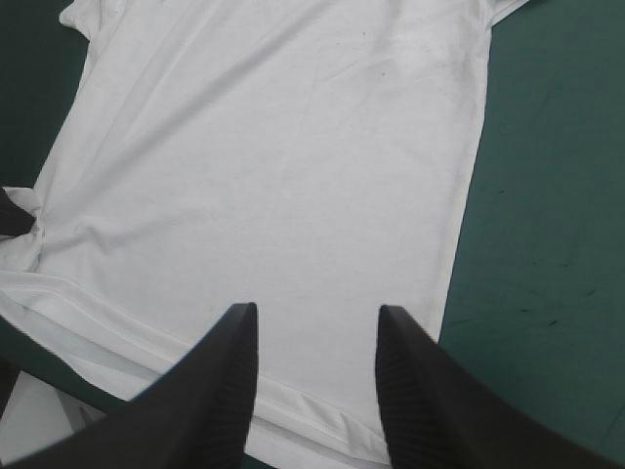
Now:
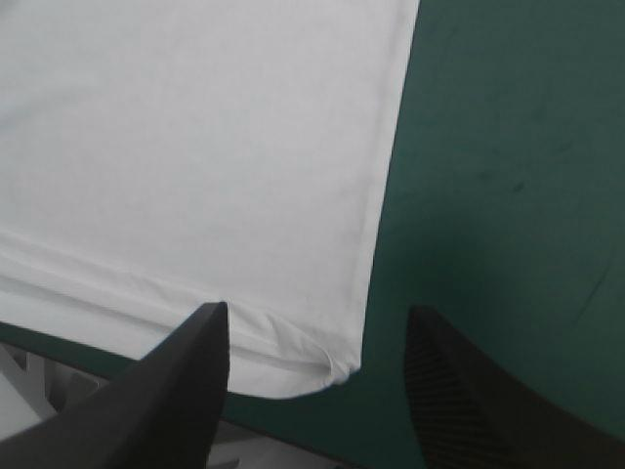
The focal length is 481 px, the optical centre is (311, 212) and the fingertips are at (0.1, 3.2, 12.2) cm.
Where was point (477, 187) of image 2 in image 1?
[518, 318]
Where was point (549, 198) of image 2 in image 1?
[577, 335]
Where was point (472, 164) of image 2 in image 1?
[514, 299]
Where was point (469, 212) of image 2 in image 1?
[512, 339]
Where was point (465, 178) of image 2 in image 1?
[509, 309]
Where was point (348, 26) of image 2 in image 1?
[418, 182]
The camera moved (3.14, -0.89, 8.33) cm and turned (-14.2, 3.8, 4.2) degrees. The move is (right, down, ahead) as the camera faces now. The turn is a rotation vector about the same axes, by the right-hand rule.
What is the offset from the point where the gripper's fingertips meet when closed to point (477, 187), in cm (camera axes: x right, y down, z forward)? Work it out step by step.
In image 1: (518, 318)
Lens distortion: small
Corrected for the turn = (518, 318) rotated by (14.2, -3.8, -4.2) degrees = (480, 183)
Parallax in y = 183 − 187 = -4 px, too small to triangulate
Estimated depth ≈ 26.6 cm
Right of the camera = (x − centre x) × depth / focal length = (477 − 311) × 26.6 / 481 = 9.2 cm
Down from the camera = (y − centre y) × depth / focal length = (187 − 212) × 26.6 / 481 = -1.4 cm
From the fingertips = (right, down, depth) − fingertips = (9.2, -1.4, 26.6) − (0.1, 3.2, 12.2) = (9.1, -4.6, 14.4) cm
Would closing now pinch that exact spot? no
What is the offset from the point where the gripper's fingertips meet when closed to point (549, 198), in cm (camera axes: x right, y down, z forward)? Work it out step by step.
In image 1: (577, 335)
Lens distortion: small, but there's too little parallax to triangulate reliably
Estimated depth ≈ 25.6 cm
Right of the camera ≈ 12.5 cm
Down from the camera ≈ -0.7 cm
From the fingertips = (right, down, depth) − fingertips = (12.5, -0.7, 25.6) − (0.1, 3.2, 12.2) = (12.4, -3.9, 13.4) cm
Would closing now pinch that exact spot? no
